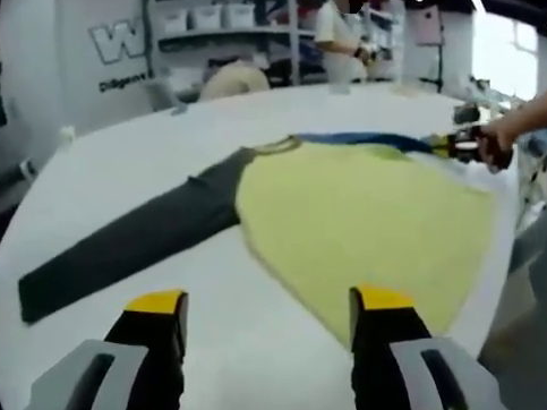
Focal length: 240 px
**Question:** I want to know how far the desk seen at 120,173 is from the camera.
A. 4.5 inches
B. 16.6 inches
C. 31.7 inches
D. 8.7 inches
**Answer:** B.

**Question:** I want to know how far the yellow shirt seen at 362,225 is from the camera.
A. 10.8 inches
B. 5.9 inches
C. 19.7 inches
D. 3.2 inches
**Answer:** A.

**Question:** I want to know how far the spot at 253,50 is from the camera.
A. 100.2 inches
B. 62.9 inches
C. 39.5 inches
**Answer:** A.

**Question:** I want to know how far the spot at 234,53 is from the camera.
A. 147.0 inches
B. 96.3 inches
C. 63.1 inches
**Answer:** B.

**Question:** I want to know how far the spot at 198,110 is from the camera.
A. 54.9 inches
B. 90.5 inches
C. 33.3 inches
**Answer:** C.

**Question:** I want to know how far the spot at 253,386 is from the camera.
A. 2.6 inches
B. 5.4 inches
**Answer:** B.

